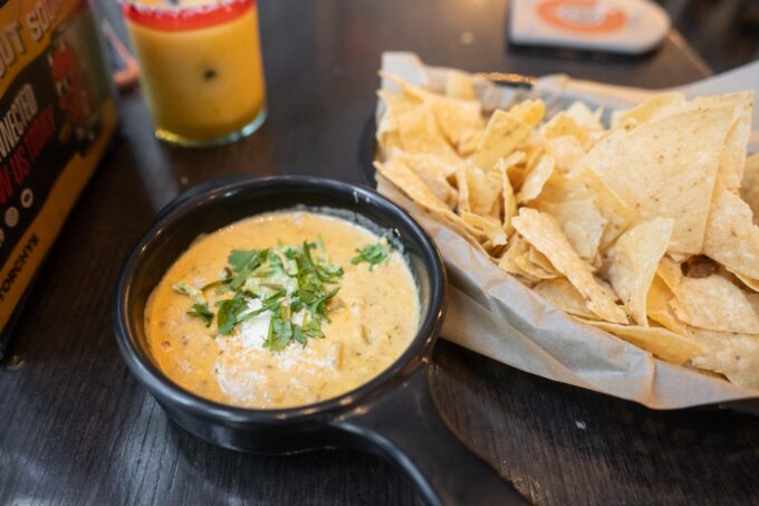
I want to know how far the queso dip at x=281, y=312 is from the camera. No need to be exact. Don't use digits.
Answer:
Thirty-three centimetres
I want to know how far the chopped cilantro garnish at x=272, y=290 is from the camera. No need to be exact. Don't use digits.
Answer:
Thirty-four centimetres
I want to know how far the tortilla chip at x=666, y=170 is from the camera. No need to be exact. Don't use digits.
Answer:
Thirty-six centimetres
